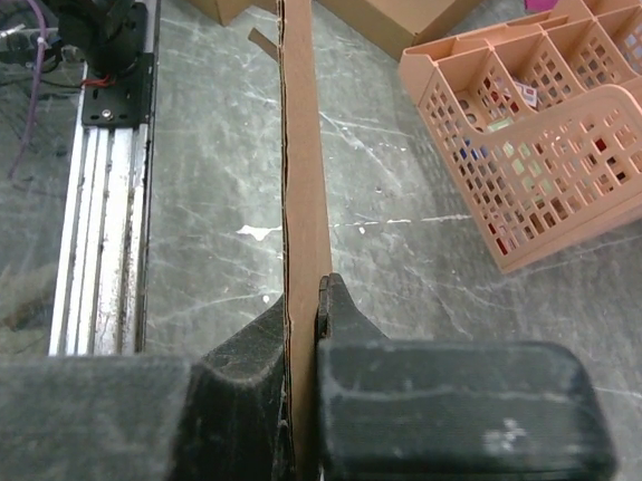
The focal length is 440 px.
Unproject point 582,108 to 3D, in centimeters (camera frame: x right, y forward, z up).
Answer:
(20.5, 33.1, 10.3)

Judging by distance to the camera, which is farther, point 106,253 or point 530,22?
point 530,22

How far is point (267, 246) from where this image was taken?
530mm

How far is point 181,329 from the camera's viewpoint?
0.50 meters

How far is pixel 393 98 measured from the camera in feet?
1.97

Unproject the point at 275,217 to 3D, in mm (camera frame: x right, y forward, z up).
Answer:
(-56, 541, 29)

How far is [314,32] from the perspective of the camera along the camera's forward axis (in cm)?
63.0

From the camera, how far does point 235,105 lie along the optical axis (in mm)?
586

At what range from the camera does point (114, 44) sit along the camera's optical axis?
531 mm

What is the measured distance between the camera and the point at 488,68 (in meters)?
0.55

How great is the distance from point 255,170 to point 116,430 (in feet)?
1.78

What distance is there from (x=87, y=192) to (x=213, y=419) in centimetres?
57.6

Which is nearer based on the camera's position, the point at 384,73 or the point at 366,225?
the point at 366,225

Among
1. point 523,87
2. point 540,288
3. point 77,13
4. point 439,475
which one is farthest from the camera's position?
point 523,87

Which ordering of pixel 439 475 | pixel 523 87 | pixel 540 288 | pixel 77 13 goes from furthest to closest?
pixel 523 87 → pixel 540 288 → pixel 77 13 → pixel 439 475

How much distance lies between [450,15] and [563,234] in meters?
0.37

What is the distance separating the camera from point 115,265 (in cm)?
51.4

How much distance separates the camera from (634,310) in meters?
0.53

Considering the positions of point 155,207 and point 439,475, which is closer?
point 439,475

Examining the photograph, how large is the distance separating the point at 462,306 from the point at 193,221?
13.30 inches

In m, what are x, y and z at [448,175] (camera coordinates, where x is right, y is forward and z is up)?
(0.167, 0.569, 0.085)

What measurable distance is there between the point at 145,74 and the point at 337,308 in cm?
58.7

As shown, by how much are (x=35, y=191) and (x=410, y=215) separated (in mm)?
459
